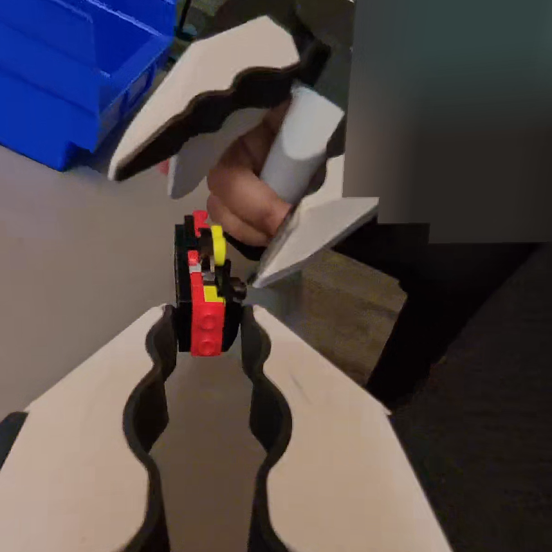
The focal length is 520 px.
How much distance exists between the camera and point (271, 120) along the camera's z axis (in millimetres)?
257

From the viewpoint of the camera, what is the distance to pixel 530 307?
0.898ft

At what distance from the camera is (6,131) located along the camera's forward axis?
0.340 metres

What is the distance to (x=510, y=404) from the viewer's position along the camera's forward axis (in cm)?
24.4

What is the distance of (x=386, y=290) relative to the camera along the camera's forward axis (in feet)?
2.684

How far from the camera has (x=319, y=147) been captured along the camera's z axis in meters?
0.245

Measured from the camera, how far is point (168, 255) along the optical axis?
1.112 feet

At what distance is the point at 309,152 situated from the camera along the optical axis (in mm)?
246
